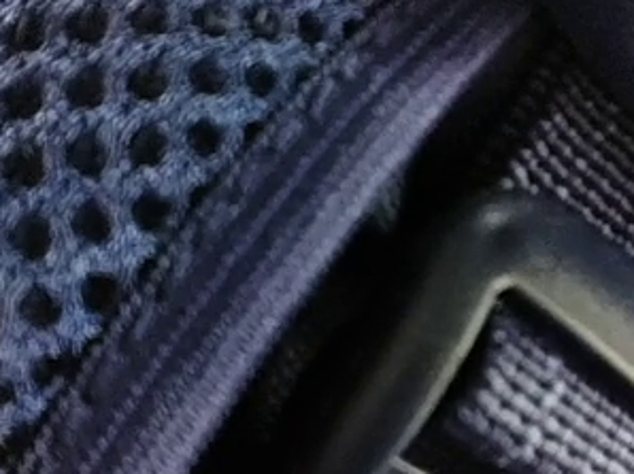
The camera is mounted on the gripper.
Query: Measure the straight-line distance from the spot at pixel (171, 192) to the spot at pixel (630, 421). [meters] No need to be exact. Answer in JSON.
Result: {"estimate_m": 0.03}
Query: What's the depth of the spot at pixel (173, 1) in this frame (meters)? No need to be exact. Answer in JSON.
Result: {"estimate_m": 0.04}
Query: what depth is the spot at pixel (171, 192) at
[meters] No need to be exact. Answer in JSON.
Result: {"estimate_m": 0.04}
Query: How far is the spot at pixel (473, 45) from where the picture was taken (meters)? No need to be exact. Answer in JSON.
Result: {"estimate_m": 0.04}
Query: what is distance between the spot at pixel (473, 45) and the spot at pixel (173, 1)
[meters] No need to be exact. Answer in JSON.
Result: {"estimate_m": 0.02}
Query: In this picture, how far from the camera is the spot at pixel (98, 60) (meters)? No need to be exact. Answer in JSON.
Result: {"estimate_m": 0.04}
Query: Looking at this photo, what's the depth of the spot at pixel (630, 421) (meters)? No need to be exact. Answer in JSON.
Result: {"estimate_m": 0.05}
